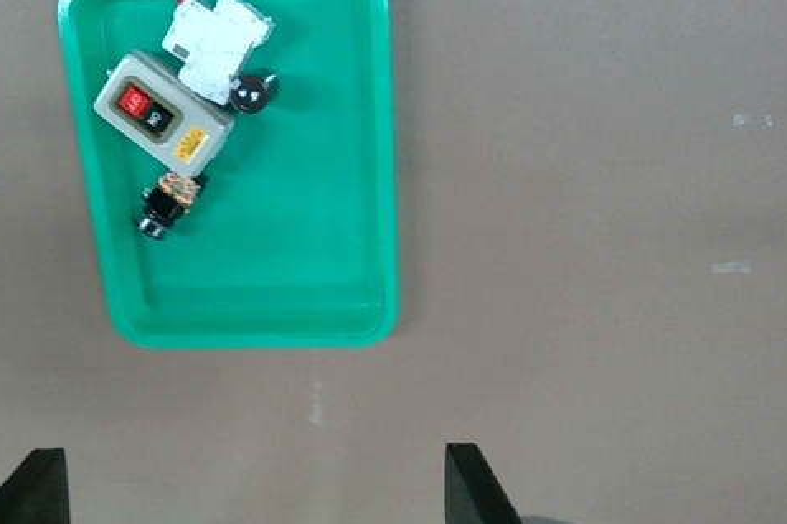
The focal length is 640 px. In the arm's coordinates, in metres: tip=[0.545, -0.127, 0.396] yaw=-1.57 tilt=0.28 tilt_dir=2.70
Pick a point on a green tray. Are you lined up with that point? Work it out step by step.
Green tray: pixel (329, 142)
Going straight down, the gripper lands at: (344, 133)
Error right in the image ≈ -0.013 m
Error up in the image ≈ -0.008 m
Image right, in the arm's axes = (cos(yaw), sin(yaw)) = (cos(-1.57), sin(-1.57)) = (0.001, -1.000)
Image up, in the arm's axes = (-sin(yaw), cos(yaw)) = (1.000, 0.001)
Move = error right × image right + error up × image up = -0.013 × (0.001, -1.000) + (-0.008) × (1.000, 0.001) = (-0.008, 0.013) m
New position = tip + move = (0.545, -0.127) + (-0.008, 0.013) = (0.537, -0.114) m
Length of the move = √((-0.008)² + 0.013²) = 0.015 m
Lined up (within 0.02 m)? 0.015 < 0.02, so yes
